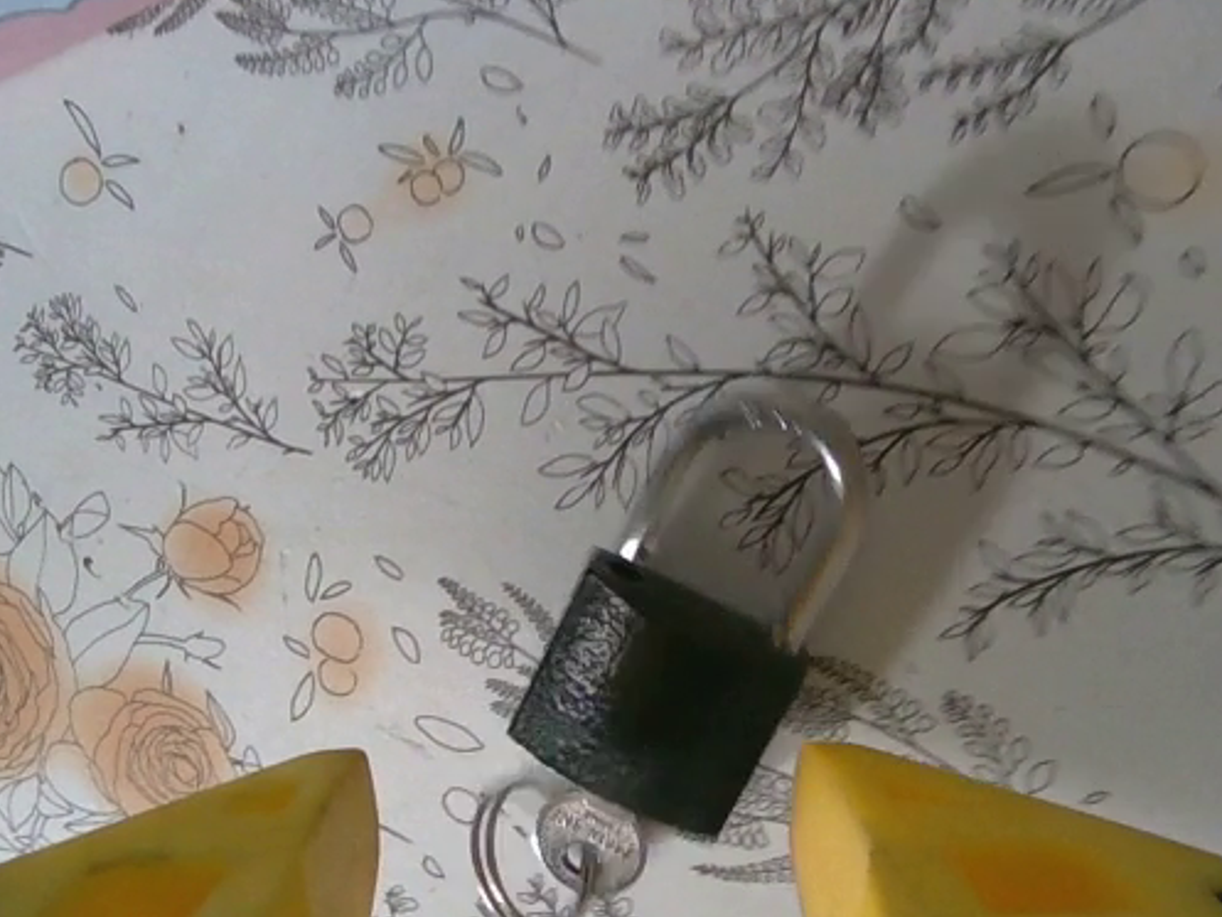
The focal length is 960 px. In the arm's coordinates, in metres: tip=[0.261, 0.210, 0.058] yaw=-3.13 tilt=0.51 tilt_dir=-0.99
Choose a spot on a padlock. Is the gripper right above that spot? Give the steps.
Padlock: at (657, 689)
Where the gripper would land: (646, 710)
Error right in the image ~ 0.002 m
Error up in the image ~ 0.003 m
Image right, in the arm's axes = (cos(yaw), sin(yaw)) = (cos(-3.13), sin(-3.13)) = (-1.000, -0.012)
Image up, in the arm's axes = (-sin(yaw), cos(yaw)) = (0.012, -1.000)
Move = error right * image right + error up * image up = 0.002 * (-1.000, -0.012) + 0.003 * (0.012, -1.000) = (-0.002, -0.003) m
Goal = tip + move = (0.261, 0.210) + (-0.002, -0.003) = (0.259, 0.207) m
Length of the move = sqrt((-0.002)**2 + (-0.003)**2) = 0.004 m
Lined up (within 0.02 m)? 0.004 < 0.02, so yes
